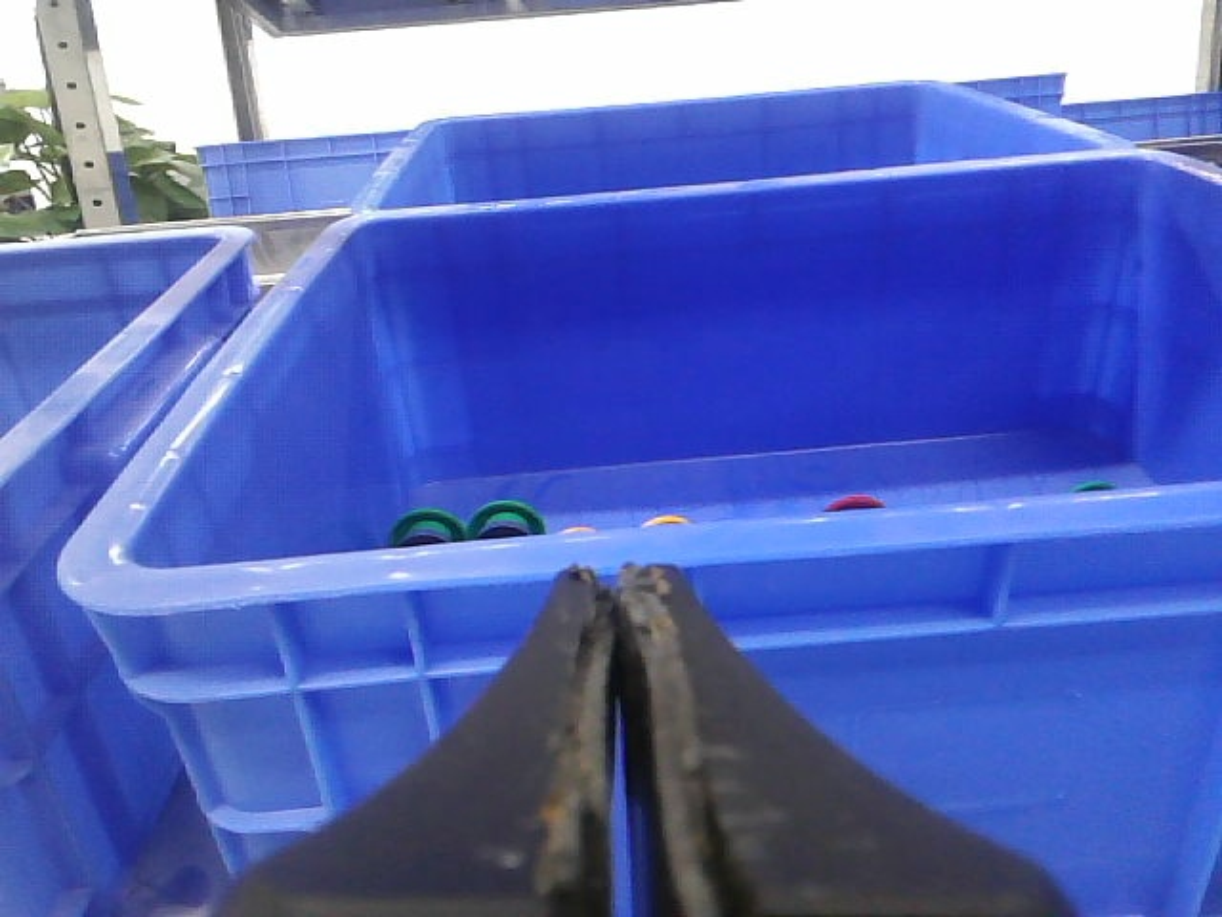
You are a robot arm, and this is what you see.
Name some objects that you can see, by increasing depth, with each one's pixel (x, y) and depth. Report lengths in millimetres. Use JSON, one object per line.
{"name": "red round object", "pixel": [846, 503], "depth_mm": 443}
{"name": "green round object", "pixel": [428, 524], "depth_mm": 449}
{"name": "green round object", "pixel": [503, 516], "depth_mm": 451}
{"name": "blue plastic bin", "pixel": [98, 339], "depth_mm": 492}
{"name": "blue plastic bin", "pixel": [936, 447], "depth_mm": 540}
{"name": "blue plastic bin", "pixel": [562, 153], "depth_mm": 760}
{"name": "perforated metal post", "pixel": [77, 79], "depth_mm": 1299}
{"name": "blue plastic bin", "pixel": [1041, 92], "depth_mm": 1363}
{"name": "blue plastic bin", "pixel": [247, 178], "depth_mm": 1441}
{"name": "blue plastic bin", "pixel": [1188, 115], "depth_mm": 1624}

